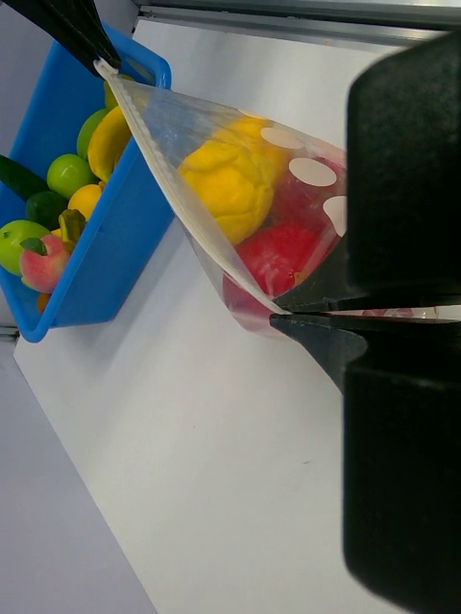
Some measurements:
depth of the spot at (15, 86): 0.639 meters
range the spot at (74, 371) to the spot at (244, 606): 0.437 meters
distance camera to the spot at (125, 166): 0.409 meters
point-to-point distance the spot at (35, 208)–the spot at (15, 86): 0.251 meters
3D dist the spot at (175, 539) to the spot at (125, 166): 0.459 meters
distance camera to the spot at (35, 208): 0.567 meters
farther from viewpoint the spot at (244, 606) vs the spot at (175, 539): the spot at (175, 539)
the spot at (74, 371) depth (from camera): 0.651 meters
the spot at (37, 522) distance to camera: 0.510 meters
